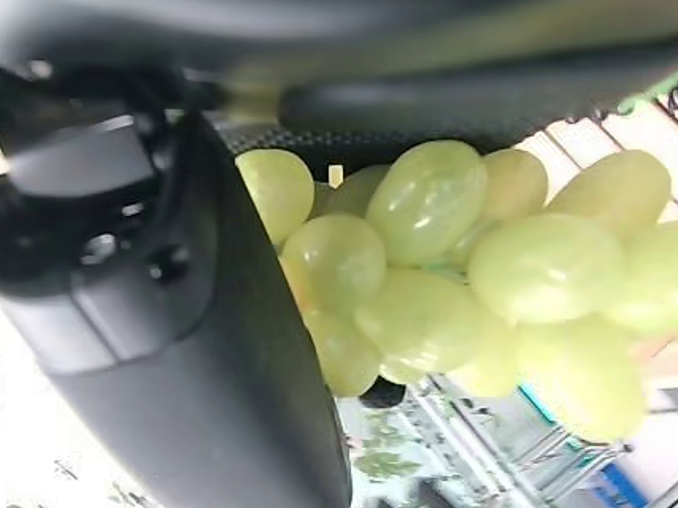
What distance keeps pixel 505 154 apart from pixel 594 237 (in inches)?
1.05

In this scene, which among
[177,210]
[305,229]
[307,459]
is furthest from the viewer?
[305,229]

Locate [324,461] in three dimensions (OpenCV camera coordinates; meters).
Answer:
(-0.003, 0.036, 0.079)

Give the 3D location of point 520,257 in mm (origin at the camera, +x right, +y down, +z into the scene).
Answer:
(34, 1, 92)

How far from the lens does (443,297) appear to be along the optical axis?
0.100 m

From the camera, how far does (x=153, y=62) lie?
0.168 feet

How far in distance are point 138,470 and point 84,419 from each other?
11 mm

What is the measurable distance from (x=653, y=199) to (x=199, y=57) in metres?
0.099

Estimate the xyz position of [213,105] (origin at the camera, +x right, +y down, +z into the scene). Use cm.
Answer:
(-1.6, -1.8, 6.0)

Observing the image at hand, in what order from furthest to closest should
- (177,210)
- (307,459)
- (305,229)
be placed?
(305,229) → (307,459) → (177,210)

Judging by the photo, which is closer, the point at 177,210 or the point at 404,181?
the point at 177,210

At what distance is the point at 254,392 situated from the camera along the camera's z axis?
0.063m

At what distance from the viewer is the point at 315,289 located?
0.100 metres

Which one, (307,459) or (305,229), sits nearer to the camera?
(307,459)

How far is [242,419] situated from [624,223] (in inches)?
3.46

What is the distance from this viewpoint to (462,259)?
10.3 cm

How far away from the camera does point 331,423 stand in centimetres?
8.4

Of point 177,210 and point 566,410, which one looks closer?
point 177,210

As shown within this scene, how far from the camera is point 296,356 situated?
0.072 meters

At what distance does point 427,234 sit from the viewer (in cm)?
9.9

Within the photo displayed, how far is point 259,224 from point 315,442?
0.123ft

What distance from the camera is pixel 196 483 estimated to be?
2.57 inches
